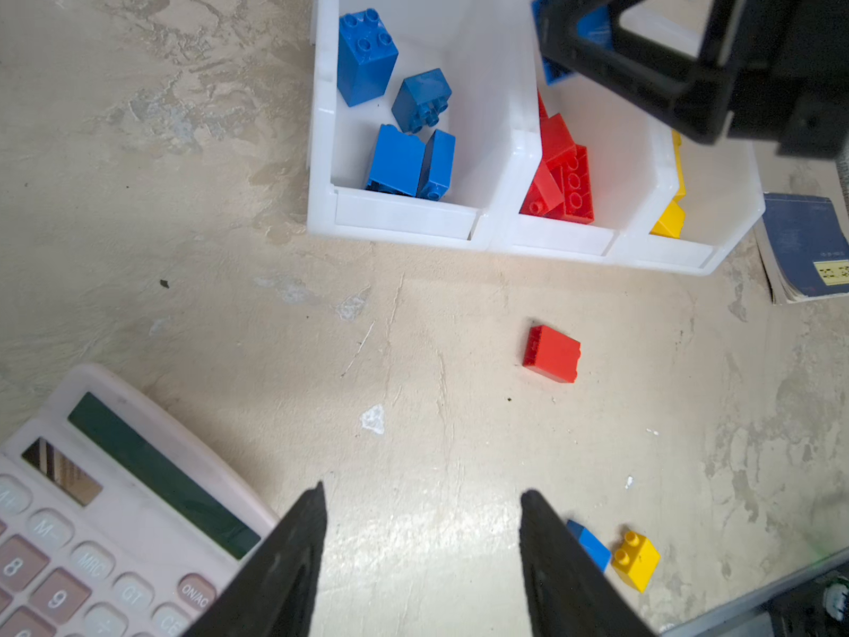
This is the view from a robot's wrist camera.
1. From the camera's view, which way should the yellow brick at <634, 560> not be slid if it is meant to get closer to the calculator sideways: left or right? Return JSON.
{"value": "right"}
2. Which direction, left or right as seen by the camera, moves the yellow brick at <634, 560> horizontally farther from the calculator? Return JSON.
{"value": "right"}
3. To group a napkin with the red lego at <553, 350>, which side of the photo, right or left, should it be placed on? Return JSON.
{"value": "right"}
4. Which of the gripper's sides, right or left, faces the red lego at <553, 350> from the wrist camera's view? Return JSON.
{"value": "right"}
